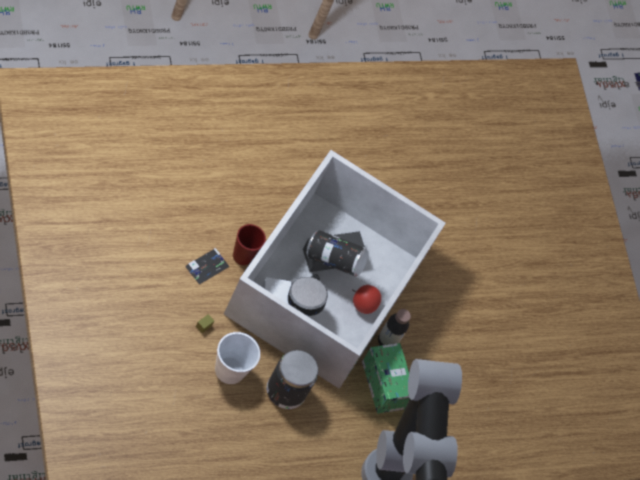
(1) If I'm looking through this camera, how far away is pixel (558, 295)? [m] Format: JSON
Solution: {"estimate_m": 5.03}
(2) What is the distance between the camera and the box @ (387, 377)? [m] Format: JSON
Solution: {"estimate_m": 4.73}
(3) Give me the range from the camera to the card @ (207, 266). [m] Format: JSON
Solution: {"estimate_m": 4.84}
